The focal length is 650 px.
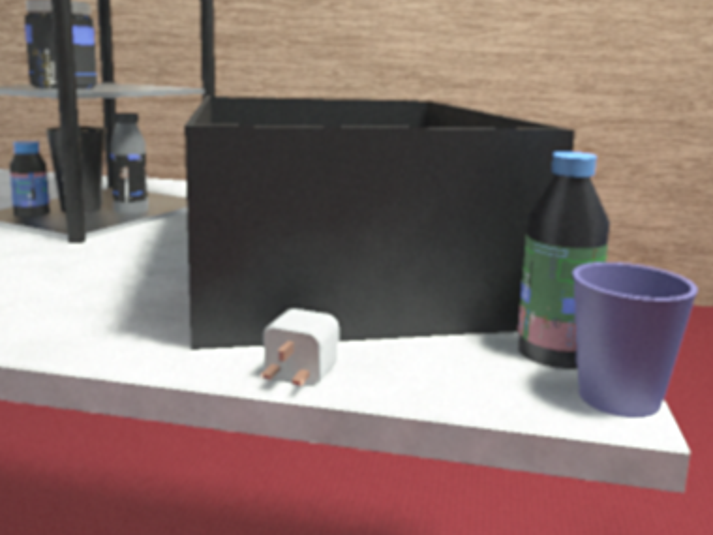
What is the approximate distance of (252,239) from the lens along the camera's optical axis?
0.49 metres

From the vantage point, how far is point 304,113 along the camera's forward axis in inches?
33.54

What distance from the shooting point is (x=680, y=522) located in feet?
5.65

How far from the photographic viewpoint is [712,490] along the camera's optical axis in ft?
6.06

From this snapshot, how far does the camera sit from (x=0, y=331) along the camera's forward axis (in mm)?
532

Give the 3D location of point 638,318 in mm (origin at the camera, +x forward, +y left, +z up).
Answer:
(395, -170, -30)

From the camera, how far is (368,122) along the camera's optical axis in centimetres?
87.1

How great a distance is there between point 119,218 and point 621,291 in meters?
0.65

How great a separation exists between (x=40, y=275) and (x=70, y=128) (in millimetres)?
176

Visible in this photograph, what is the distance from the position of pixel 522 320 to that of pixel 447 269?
6.9 cm

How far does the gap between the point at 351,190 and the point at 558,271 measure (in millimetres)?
162

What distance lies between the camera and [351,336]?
20.73 inches

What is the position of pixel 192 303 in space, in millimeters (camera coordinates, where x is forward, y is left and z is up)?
(494, 122, -26)

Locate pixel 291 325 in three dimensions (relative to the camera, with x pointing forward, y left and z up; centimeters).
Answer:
(45.2, 4.4, -3.9)

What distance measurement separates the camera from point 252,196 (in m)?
0.48

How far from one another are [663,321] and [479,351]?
0.15 meters

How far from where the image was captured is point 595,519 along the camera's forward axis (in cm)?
172.9

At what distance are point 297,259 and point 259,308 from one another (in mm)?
47
